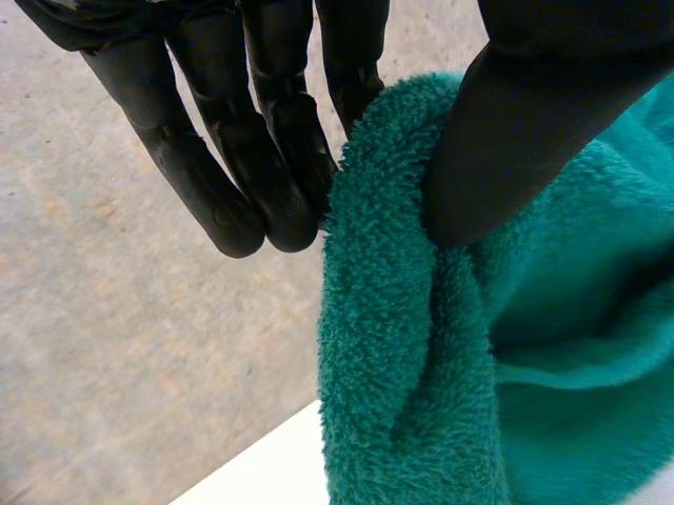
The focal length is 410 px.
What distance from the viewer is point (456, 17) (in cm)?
70.0

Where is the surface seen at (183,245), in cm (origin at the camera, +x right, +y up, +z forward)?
(-22.4, 1.5, 59.9)

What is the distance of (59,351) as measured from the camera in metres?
0.560

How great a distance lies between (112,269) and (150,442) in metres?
0.258

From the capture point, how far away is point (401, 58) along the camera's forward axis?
2.215 ft

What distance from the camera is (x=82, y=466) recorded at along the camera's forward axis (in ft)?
1.885

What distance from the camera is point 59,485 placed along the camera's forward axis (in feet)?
1.861

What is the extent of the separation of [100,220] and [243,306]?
0.760 feet

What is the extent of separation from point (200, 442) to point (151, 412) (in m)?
0.086

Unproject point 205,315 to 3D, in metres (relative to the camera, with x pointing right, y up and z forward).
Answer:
(-0.196, -0.088, 0.612)

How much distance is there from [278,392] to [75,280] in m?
0.334

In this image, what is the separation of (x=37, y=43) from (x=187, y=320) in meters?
0.416

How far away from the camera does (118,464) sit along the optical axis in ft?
1.926

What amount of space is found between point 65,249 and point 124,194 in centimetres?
10.8

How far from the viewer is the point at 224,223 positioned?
120 millimetres

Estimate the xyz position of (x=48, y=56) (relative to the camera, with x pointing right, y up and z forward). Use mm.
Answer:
(-380, 263, 539)

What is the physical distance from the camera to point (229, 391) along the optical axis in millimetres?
627

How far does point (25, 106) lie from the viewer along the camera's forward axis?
534mm
